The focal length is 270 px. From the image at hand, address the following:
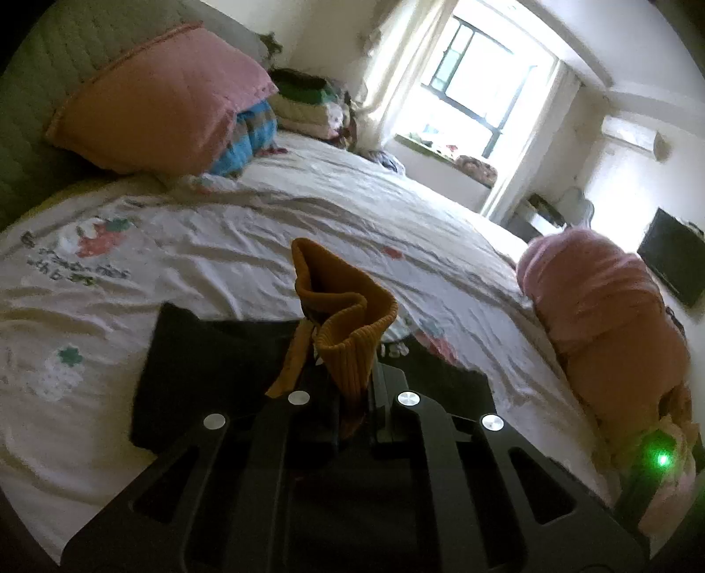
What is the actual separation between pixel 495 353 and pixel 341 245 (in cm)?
38.7

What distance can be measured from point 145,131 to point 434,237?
0.875 meters

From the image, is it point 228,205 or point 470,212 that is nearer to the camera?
point 228,205

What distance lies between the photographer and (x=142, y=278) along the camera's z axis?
0.282m

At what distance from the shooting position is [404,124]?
2.489m

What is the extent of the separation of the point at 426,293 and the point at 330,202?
321 mm

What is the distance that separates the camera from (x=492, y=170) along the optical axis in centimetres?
255.6

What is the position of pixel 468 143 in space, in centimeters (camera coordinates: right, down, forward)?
(151.9, -179.0, 298.7)

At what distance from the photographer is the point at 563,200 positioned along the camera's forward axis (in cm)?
250.1

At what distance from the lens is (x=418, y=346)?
40.2cm

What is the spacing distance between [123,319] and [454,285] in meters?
0.651

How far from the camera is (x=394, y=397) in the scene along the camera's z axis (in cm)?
7.7

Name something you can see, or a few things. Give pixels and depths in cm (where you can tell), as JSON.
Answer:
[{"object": "black garment", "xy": [212, 362]}, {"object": "rolled pink quilt", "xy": [604, 317]}, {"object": "window", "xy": [476, 79]}, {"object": "orange ribbed cuff", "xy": [353, 317], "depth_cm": 9.8}]

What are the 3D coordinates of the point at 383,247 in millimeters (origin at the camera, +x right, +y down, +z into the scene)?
(72, -78, 618)

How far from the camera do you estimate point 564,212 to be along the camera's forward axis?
2.531 metres

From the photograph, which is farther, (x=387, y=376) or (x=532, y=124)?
(x=532, y=124)

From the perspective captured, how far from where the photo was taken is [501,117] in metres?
2.713

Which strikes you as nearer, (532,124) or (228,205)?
(228,205)
